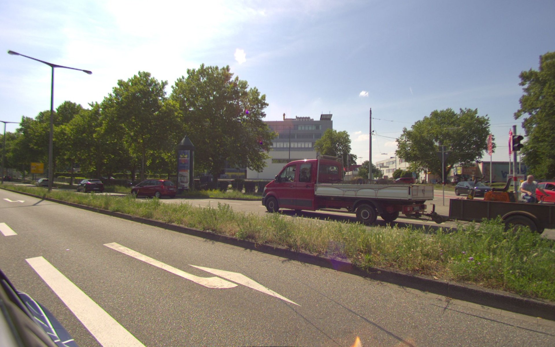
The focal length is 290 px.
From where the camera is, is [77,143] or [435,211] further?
[77,143]

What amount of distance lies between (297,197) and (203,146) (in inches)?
991

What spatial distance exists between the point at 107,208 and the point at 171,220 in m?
4.86

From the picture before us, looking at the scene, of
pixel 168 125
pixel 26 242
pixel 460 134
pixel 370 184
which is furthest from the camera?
pixel 460 134

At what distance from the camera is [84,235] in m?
7.25

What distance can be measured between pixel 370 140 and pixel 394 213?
29.3m

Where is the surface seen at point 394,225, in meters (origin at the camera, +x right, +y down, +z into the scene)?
(3.72, 1.56, 8.85)

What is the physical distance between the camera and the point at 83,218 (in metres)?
10.4

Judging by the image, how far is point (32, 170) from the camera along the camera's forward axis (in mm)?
73998

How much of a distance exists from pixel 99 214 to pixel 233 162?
27701 millimetres

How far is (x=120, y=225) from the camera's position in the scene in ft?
28.4

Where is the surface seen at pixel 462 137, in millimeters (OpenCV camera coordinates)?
(49529, -8798, 75389)

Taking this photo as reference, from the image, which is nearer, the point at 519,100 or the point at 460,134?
the point at 519,100

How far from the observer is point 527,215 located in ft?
22.5

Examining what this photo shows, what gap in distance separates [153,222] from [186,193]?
649 inches

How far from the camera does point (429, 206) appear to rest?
8.55m

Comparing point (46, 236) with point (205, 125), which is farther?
point (205, 125)

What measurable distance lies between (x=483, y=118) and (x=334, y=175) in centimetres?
8981

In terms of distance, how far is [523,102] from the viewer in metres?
53.2

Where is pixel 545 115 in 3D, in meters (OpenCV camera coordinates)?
(42.58, -8.65, 45.06)

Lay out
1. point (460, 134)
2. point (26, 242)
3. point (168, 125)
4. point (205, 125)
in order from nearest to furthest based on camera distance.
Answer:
point (26, 242)
point (168, 125)
point (205, 125)
point (460, 134)

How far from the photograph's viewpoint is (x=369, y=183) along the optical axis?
965cm

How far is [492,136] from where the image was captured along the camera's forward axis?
75483 millimetres
